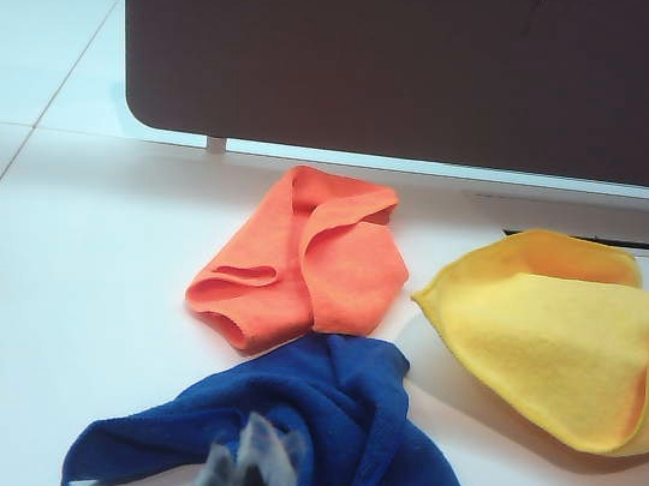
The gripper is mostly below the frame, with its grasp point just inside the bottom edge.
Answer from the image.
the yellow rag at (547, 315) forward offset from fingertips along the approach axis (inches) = 10
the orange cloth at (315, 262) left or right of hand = right
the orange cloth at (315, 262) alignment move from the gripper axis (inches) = right: 1 and down: 5
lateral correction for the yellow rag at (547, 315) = right
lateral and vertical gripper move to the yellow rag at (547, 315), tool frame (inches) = right: 7 and down: 5
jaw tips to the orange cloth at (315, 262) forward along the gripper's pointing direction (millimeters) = 331
